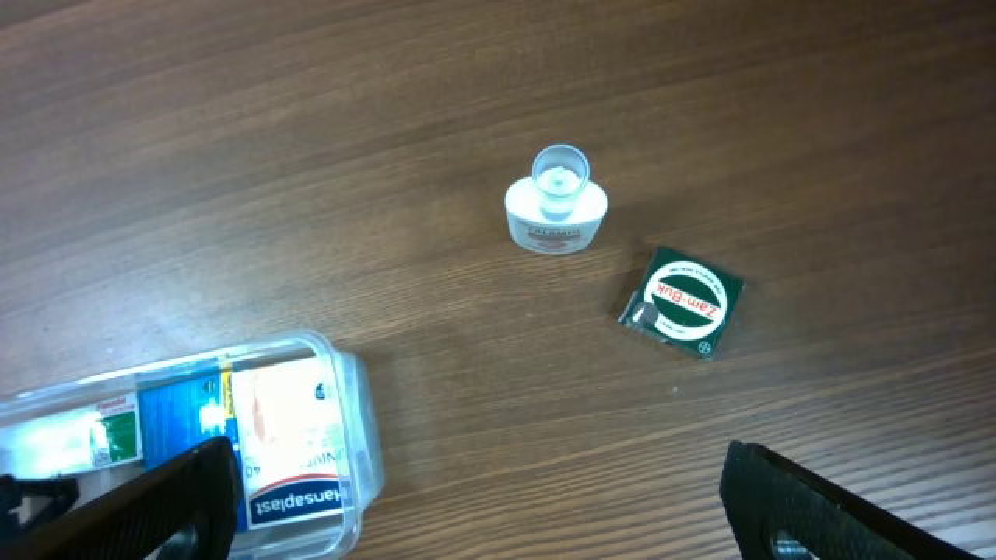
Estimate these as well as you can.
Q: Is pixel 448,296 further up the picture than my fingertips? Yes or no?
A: yes
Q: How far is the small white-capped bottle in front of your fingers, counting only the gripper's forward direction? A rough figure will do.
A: 206 mm
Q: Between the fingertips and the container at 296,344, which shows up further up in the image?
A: the container at 296,344
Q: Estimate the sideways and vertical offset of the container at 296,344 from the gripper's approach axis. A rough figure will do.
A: 159 mm to the left, 144 mm down
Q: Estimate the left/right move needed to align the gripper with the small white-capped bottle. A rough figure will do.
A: 33 mm to the right
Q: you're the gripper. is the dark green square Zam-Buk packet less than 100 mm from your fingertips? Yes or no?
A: no
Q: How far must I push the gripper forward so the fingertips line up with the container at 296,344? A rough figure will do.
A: 271 mm
